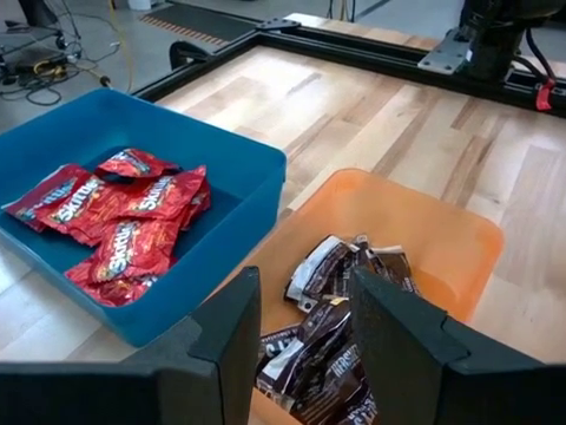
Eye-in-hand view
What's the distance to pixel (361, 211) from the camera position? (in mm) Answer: Depth: 321 millimeters.
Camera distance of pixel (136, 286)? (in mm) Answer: Approximately 284 millimeters.
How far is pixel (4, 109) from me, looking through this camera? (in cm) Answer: The camera is 235 centimeters from pixel (4, 109).
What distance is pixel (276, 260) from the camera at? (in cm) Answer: Its depth is about 27 centimeters.
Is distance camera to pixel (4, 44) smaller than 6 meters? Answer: Yep
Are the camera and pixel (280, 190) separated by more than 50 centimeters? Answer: Nope
